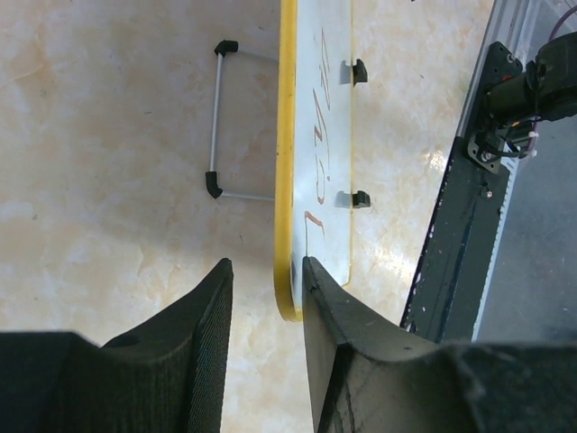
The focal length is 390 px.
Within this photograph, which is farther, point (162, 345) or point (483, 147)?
point (483, 147)

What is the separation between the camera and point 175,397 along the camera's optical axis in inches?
2.42

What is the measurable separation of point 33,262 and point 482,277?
21.07 inches

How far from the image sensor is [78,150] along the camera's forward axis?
0.316m

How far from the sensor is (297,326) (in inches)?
15.99

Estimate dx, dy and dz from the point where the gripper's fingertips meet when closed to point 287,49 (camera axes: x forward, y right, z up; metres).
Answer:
(0.004, 0.007, 0.085)

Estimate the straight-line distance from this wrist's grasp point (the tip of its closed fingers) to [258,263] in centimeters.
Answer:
24.3

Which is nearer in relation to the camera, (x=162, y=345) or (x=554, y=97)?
(x=162, y=345)

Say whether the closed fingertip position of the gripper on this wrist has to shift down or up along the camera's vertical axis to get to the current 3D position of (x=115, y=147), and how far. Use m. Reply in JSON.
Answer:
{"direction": "up", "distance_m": 0.079}

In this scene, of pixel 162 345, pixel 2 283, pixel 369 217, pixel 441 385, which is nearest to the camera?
pixel 441 385

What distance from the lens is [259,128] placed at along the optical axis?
39.9 centimetres

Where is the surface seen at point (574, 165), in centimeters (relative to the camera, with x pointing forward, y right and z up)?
(68.6, 48.9, 8.7)

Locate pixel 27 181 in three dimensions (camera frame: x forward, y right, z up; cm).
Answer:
(29.6, -20.7, 2.8)

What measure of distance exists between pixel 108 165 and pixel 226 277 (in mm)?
255

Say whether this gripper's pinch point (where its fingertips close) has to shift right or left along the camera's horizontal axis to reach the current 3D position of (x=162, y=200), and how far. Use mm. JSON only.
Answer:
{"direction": "left", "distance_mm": 106}

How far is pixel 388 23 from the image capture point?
1.648 feet

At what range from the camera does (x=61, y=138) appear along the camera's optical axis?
310mm

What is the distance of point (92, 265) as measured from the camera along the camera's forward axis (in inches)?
12.40

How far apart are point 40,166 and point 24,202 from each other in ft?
0.102

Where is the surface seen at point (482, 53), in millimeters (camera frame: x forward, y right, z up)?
(591, 289, 243)

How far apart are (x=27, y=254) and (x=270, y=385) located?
250mm

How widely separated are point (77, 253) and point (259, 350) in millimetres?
191

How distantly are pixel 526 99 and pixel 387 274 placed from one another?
29.9 cm

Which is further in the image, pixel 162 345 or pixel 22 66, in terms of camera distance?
pixel 22 66

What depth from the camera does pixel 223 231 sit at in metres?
0.374

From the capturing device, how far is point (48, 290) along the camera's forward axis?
11.74 inches

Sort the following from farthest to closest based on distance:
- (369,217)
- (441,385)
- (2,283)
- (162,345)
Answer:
(369,217) → (2,283) → (162,345) → (441,385)
